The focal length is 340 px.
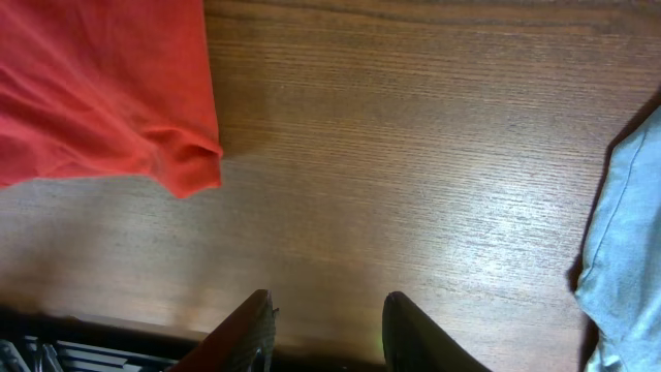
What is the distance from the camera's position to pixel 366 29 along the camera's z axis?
193mm

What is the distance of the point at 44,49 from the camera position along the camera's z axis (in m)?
0.22

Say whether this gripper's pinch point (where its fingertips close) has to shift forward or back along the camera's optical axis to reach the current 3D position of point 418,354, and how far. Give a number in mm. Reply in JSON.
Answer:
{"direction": "back", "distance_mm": 30}

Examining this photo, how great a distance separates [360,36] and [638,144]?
173 millimetres

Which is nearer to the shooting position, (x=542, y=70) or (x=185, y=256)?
(x=542, y=70)

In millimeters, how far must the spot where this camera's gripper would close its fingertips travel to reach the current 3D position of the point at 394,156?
149

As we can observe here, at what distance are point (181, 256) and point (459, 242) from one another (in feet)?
0.78

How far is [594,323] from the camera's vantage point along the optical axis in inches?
10.49

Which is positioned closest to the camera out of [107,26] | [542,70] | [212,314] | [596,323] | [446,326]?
[542,70]

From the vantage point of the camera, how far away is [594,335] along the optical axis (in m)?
0.27

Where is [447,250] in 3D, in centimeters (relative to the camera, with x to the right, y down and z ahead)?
(9.2, 5.0, 25.5)

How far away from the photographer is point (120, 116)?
230mm

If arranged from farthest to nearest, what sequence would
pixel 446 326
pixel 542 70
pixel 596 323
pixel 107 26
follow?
pixel 446 326
pixel 596 323
pixel 107 26
pixel 542 70

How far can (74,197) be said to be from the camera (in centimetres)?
28.8

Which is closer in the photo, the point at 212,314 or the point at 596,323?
the point at 596,323

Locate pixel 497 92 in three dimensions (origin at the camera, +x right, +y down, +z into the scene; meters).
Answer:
(0.101, -0.055, 0.198)

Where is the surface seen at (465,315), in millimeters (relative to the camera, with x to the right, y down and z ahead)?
(117, 111, 284)

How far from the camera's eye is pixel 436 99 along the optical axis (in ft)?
0.67

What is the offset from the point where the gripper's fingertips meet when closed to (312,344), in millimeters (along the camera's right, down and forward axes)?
(-15, 123, 237)

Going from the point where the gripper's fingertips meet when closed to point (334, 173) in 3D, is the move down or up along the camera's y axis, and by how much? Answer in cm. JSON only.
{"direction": "up", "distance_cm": 4.3}

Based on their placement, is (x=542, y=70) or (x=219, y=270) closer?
(x=542, y=70)

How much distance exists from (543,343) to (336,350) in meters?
0.18

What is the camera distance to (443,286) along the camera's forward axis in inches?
10.72

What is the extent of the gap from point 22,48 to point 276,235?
0.22 metres

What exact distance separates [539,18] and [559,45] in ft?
0.06

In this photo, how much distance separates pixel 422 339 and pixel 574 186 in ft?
0.69

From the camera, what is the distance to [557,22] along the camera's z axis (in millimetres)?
177
